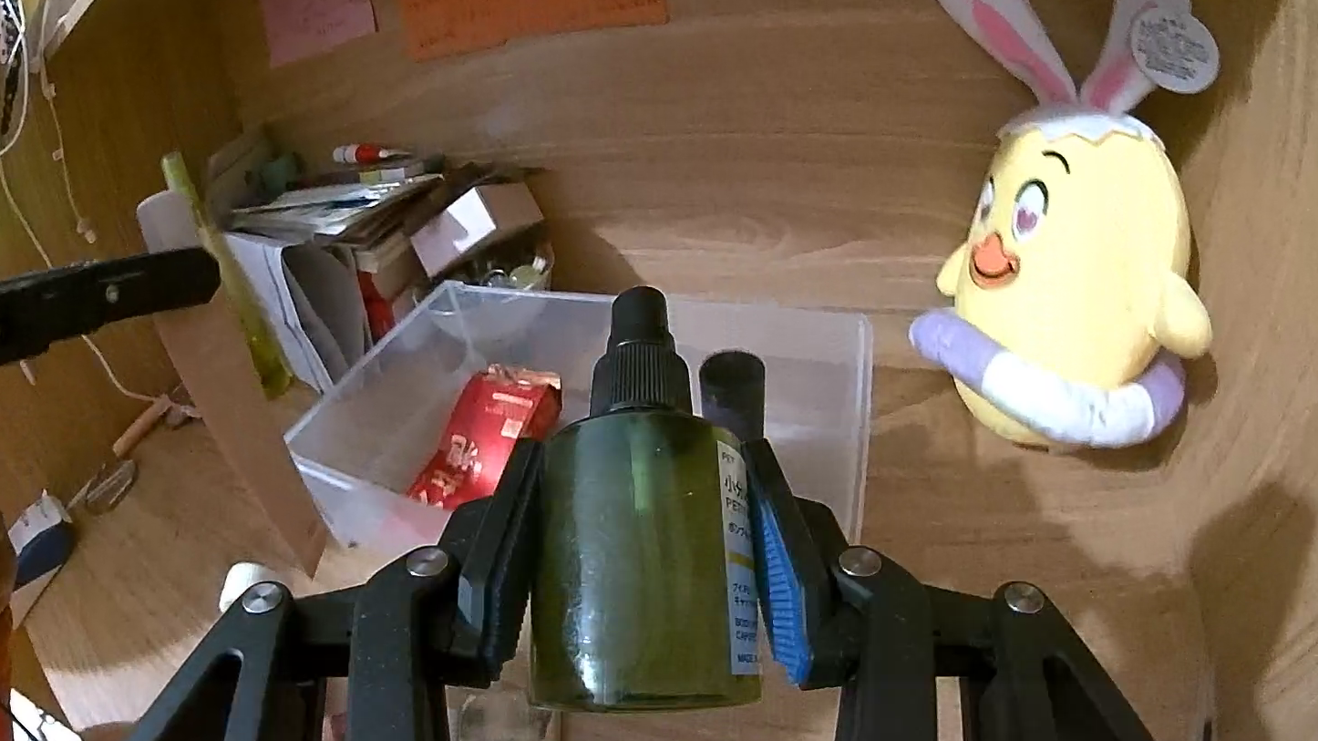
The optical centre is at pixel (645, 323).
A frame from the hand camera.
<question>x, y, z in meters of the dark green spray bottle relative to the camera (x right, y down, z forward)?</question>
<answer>(0.000, 0.034, 0.083)</answer>
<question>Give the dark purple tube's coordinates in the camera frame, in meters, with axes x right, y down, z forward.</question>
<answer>(0.036, 0.028, 0.210)</answer>
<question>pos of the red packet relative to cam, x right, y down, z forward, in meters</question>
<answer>(-0.087, 0.066, 0.308)</answer>
